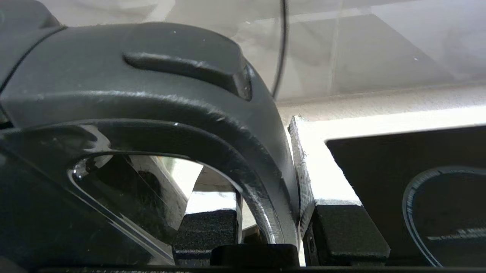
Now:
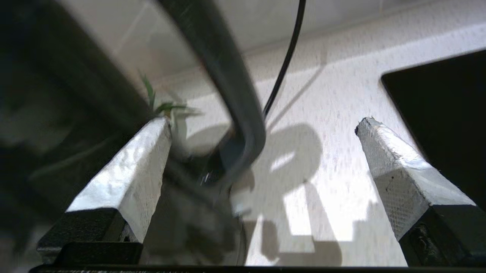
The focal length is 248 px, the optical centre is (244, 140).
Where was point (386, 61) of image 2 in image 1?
[330, 130]
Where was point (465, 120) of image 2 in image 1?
[374, 180]
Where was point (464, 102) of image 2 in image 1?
[374, 168]
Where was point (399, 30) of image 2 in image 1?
[339, 110]
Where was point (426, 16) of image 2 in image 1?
[356, 104]
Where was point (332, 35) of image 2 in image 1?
[294, 106]
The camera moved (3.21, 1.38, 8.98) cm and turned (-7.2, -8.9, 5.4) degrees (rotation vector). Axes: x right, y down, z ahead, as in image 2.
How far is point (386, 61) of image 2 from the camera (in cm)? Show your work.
In image 1: (330, 130)
Lens distortion: small
With the camera's turn undone = (330, 130) rotated by (7.2, 8.9, -5.4) degrees = (375, 86)
Shift in y = 86 - 61 = 25 px
Pixels from centre = 86 - 140 = -54 px
Depth = (focal length · move down - pixels from centre · move ahead) / shift = (248 · 1.38 - (-54) · 8.98) / 25 = (342.24 - (-484.92)) / 25 = 827.16 / 25 = 33.1 cm
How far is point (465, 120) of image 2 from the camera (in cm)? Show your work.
In image 1: (374, 180)
Lens distortion: small
With the camera's turn undone = (374, 180) rotated by (7.2, 8.9, -5.4) degrees = (428, 136)
Shift in x = 428 - 465 = -37 px
Pixels from centre = 428 - 244 = 184 px
Depth = (focal length · move right - pixels from centre · move ahead) / shift = (248 · 3.21 - 184 · 8.98) / (-37) = (796.08 - 1652.32) / (-37) = -856.24 / (-37) = 23.1 cm
